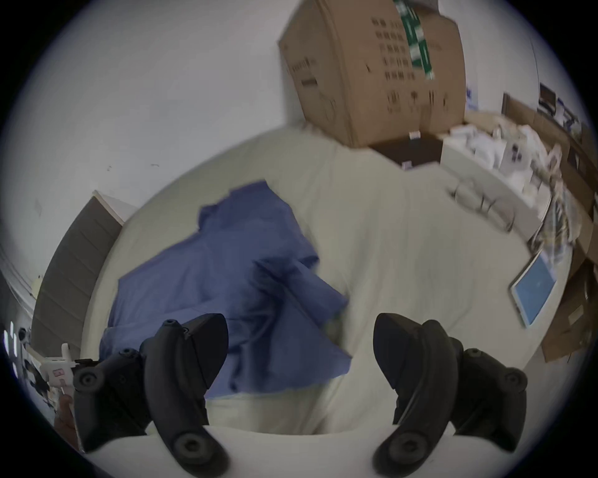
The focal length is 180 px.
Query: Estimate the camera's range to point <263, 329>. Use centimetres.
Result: 19.4
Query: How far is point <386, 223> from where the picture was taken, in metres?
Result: 0.255
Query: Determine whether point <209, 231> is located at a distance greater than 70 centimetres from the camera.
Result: nope
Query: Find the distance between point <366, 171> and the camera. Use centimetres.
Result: 35.2
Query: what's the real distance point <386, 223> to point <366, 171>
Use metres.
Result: 0.160
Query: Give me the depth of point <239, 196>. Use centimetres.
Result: 38.6
